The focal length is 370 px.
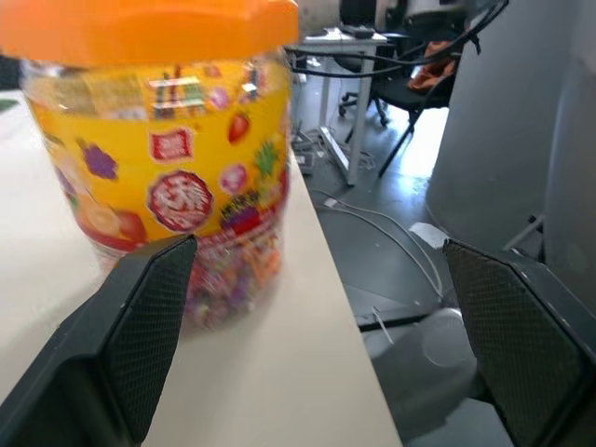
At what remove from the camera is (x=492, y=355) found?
0.080 meters

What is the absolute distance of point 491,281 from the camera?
3.18 inches

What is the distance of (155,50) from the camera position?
0.134 meters

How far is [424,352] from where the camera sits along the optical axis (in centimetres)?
42.5

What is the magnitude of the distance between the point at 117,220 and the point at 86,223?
0.087ft

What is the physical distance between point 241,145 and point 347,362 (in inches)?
5.81

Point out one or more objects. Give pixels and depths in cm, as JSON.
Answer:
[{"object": "jar", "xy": [168, 187], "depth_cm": 15.7}]

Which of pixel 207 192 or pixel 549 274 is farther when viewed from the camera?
pixel 207 192

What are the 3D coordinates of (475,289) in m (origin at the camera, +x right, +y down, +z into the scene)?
(0.043, 0.016, 0.088)

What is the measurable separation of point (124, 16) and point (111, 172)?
60 millimetres

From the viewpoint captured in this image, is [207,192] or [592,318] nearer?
[592,318]

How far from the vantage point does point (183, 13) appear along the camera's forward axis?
0.132 meters

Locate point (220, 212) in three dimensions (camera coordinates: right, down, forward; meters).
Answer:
(-0.037, -0.006, 0.175)

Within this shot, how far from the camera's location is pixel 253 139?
0.547ft

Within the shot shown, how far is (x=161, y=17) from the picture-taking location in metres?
0.130

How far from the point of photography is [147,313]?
7.0 centimetres

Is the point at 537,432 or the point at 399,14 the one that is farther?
the point at 399,14

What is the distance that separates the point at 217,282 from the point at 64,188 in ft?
0.302
